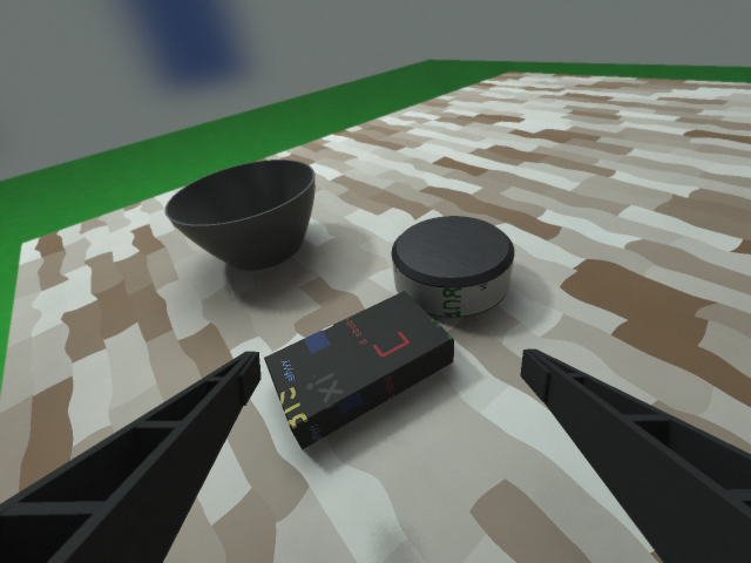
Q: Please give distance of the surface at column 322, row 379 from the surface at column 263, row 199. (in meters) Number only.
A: 0.24
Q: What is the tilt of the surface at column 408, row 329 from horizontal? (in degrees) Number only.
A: 0
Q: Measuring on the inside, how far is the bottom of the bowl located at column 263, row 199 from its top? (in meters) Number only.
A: 0.06
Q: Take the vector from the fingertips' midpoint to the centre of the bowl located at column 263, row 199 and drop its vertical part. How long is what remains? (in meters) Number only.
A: 0.23
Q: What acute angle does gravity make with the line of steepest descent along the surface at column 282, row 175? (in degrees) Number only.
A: 18
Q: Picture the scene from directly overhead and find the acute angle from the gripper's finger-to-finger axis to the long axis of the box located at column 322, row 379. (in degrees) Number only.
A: 28
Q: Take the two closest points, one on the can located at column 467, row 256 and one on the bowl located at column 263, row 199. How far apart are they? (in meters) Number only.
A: 0.08
